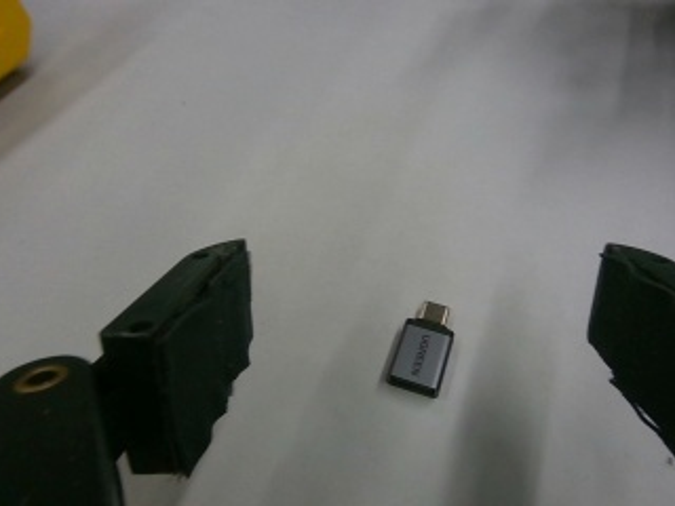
> How far is the spot at pixel (441, 184) from me, looking through this camera?
approximately 16.9 cm
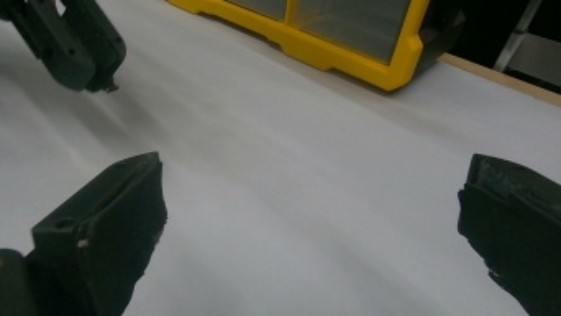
> How far is the spot at pixel (281, 17) from me, looking through this camera?
approximately 36.5 cm
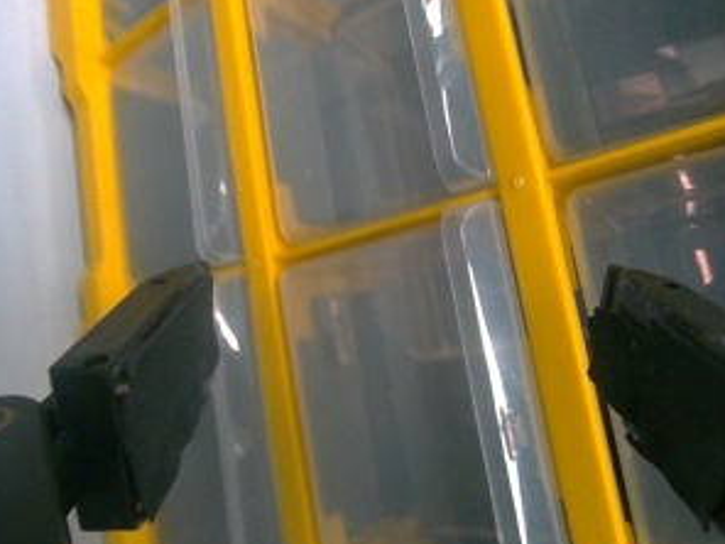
> How far is the spot at pixel (6, 427) from me, looking through this camera?
approximately 6.1 cm
